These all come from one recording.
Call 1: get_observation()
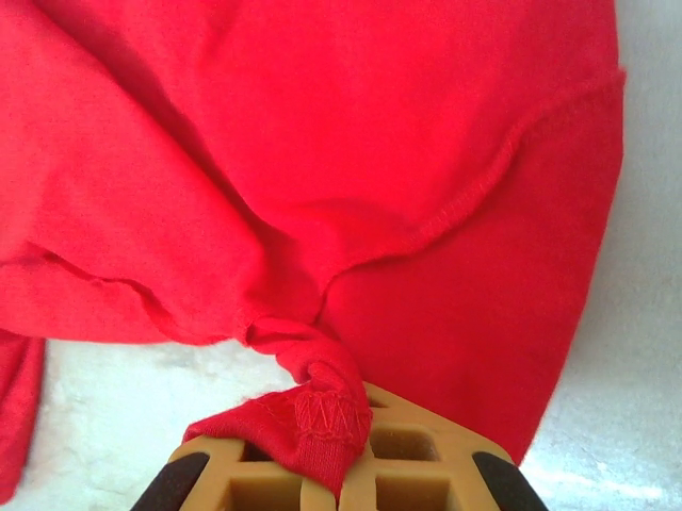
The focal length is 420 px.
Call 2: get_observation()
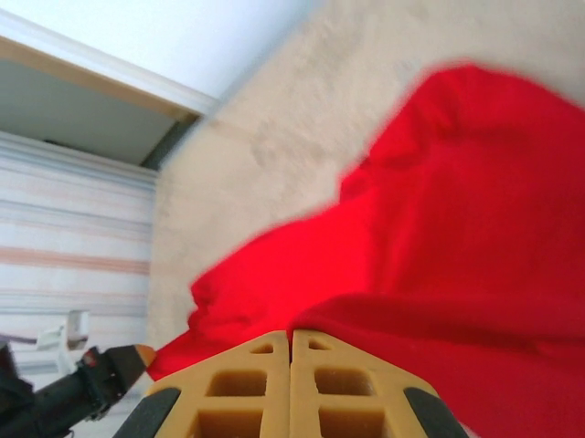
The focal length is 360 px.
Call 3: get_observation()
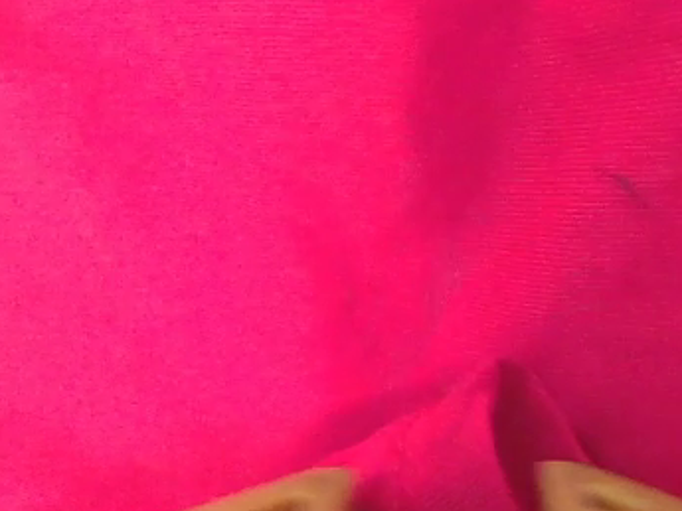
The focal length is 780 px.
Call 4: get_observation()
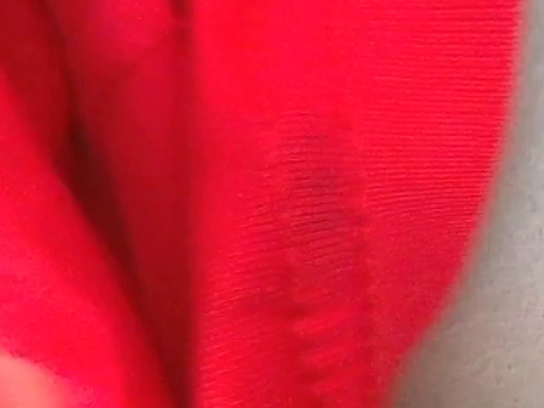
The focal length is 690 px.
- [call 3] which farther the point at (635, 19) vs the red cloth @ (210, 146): The red cloth @ (210, 146).
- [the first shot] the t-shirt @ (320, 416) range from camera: 7.5cm.
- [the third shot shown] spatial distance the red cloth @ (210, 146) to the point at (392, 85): 3.5cm.
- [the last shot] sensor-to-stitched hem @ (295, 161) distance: 6.8cm.
